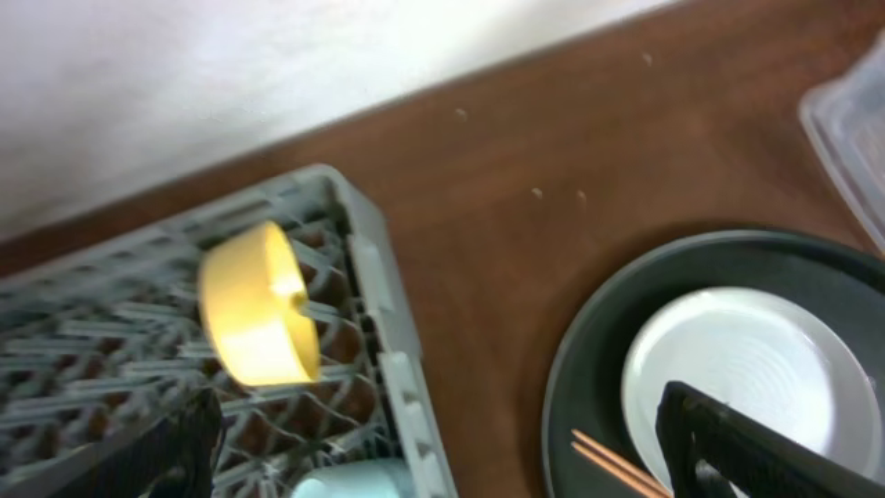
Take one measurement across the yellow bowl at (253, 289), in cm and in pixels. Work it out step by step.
Real span ≈ 11.4 cm
Edges: (237, 236), (273, 384)
Span in the image = √((273 - 237)² + (384 - 236)²) = 152 px
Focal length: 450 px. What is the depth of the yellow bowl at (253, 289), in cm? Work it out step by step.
Depth = focal length × real span / span in the image = 450 × 11.4 / 152 = 33.8 cm
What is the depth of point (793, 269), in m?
0.402
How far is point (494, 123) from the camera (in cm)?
49.1
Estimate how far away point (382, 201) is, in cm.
48.6
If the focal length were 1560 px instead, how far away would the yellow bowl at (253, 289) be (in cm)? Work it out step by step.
Depth = focal length × real span / span in the image = 1560 × 11.4 / 152 = 117.0 cm
